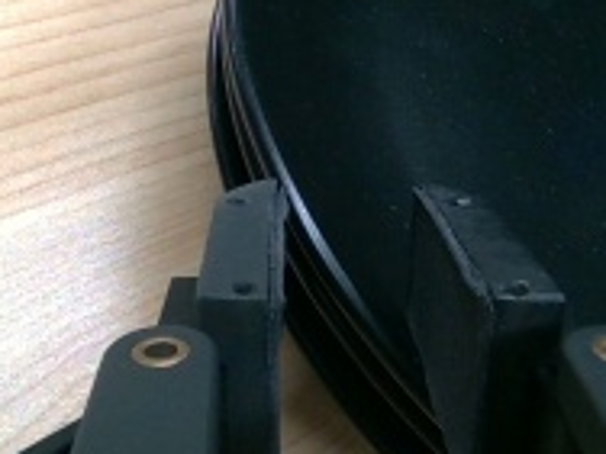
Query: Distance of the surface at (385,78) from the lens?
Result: 17.5 cm
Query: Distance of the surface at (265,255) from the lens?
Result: 8.2 cm
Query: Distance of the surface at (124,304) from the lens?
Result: 13.8 cm
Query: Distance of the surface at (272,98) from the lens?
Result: 14.3 cm
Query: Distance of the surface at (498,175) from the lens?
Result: 18.1 cm
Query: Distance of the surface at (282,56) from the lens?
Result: 15.4 cm
